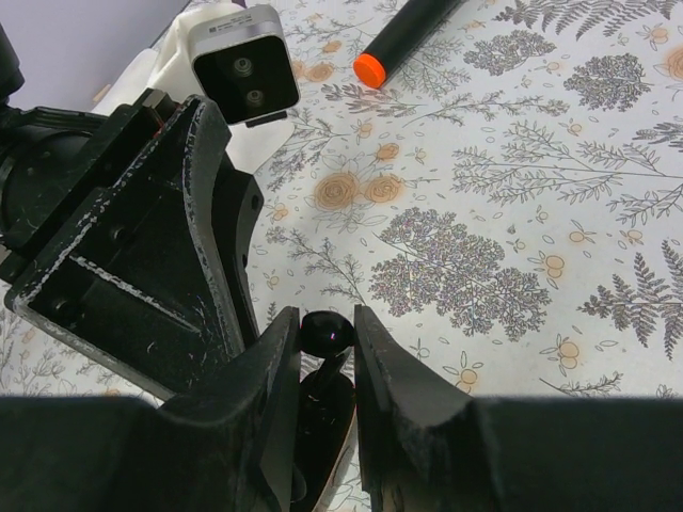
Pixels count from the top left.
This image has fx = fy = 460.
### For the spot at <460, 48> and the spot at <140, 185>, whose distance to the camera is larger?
The spot at <460, 48>

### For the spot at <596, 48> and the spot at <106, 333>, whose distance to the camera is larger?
The spot at <596, 48>

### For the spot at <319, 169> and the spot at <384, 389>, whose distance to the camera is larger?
The spot at <319, 169>

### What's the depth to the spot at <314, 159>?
About 419 millimeters

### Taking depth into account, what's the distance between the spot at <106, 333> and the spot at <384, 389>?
About 105 millimeters

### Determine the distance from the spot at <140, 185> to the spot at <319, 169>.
About 261 millimeters

